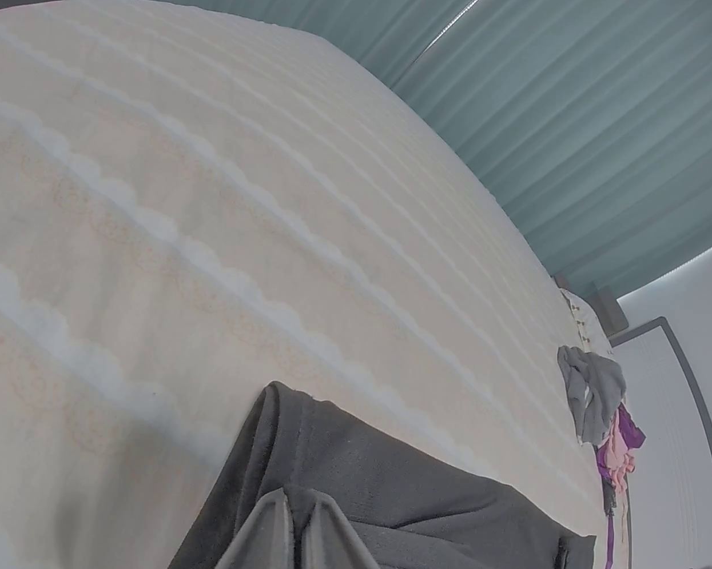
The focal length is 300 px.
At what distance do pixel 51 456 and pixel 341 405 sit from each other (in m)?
0.135

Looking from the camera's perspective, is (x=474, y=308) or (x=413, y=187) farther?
(x=413, y=187)

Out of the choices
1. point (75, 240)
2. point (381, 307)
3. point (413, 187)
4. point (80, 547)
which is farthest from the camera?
point (413, 187)

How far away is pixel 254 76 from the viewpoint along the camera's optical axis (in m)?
0.331

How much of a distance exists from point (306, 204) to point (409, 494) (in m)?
0.212

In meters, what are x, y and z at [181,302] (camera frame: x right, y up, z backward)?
(-0.079, -0.006, -0.121)

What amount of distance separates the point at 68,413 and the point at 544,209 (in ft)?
6.088

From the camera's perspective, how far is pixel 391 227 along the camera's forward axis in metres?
0.311

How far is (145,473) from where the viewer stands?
0.241 feet

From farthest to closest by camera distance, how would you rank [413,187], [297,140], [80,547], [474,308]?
1. [413,187]
2. [474,308]
3. [297,140]
4. [80,547]

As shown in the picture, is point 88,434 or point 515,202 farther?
point 515,202

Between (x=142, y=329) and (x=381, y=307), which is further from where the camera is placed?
(x=381, y=307)

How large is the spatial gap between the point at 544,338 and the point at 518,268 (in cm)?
21.3

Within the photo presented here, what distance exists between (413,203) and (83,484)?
1.379 ft

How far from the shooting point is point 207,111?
22.0 cm

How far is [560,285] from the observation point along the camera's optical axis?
1639 mm

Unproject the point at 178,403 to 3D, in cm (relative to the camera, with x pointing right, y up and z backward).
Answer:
(-6.9, -4.5, -9.6)

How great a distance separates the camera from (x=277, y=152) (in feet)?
0.817

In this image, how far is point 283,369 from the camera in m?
0.139

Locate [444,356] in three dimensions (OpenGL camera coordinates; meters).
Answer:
(0.078, -0.059, -0.251)

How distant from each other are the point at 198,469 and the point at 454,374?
0.218 meters

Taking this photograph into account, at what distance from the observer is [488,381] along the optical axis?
0.291 meters

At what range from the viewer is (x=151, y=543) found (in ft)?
0.198
